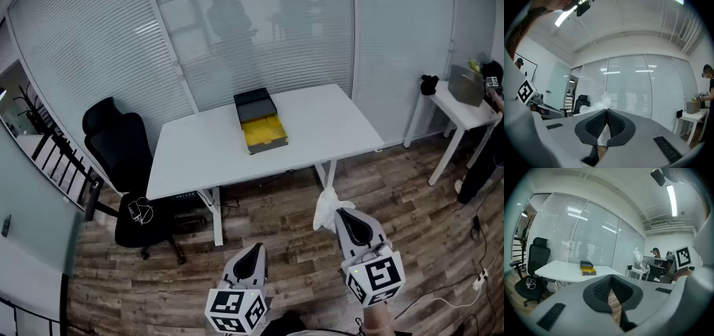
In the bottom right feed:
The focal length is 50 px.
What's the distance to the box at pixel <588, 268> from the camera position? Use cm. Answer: 75.2 centimetres
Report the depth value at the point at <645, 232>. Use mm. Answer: 2466 millimetres
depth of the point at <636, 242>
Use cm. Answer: 198.2 centimetres
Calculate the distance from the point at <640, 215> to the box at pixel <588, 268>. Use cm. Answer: 338.4 centimetres
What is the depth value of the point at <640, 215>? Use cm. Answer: 210.3 centimetres
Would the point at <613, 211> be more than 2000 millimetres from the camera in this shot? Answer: No
